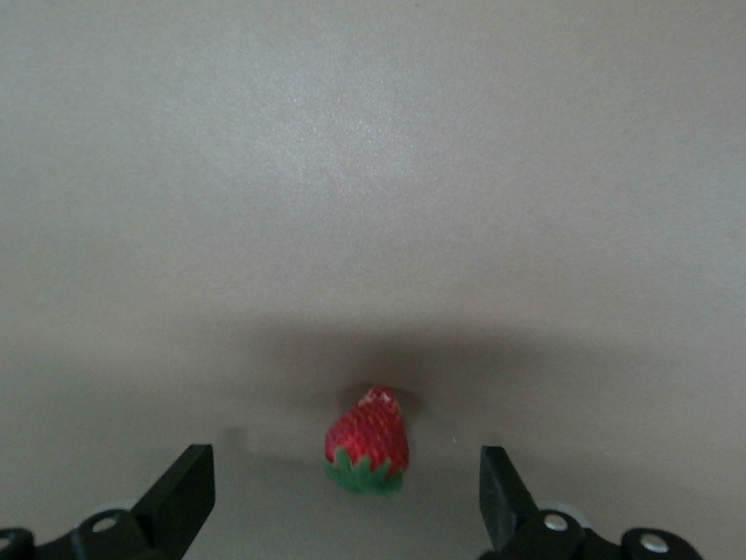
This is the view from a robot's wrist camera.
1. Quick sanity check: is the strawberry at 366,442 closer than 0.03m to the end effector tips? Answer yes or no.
yes
